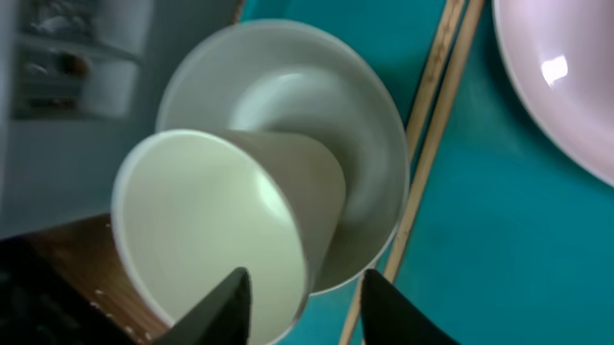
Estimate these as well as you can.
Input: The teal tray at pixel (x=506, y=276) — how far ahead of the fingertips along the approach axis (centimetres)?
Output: 4.7 cm
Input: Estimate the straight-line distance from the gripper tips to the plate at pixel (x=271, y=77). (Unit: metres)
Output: 0.117 m
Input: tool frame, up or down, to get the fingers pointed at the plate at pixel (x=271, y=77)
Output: up
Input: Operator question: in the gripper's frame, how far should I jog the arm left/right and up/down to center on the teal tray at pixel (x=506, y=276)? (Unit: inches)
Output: right by 4.0 in, down by 1.6 in
